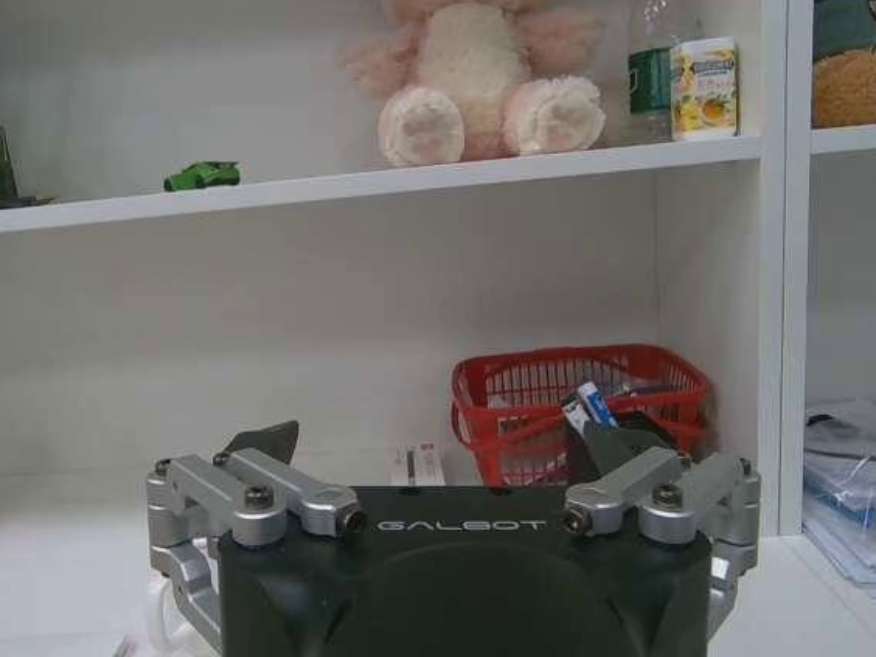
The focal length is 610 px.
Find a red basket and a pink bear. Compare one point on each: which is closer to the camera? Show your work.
Red basket: pixel (507, 393), depth ≈ 75.0 cm
Pink bear: pixel (476, 67), depth ≈ 55.7 cm
Compare the depths: 55.7 < 75.0
Closer to the camera: pink bear
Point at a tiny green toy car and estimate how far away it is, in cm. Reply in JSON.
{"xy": [202, 174], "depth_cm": 53.0}
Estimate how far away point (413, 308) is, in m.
0.752
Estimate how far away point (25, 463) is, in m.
0.815
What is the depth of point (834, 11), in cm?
56.4
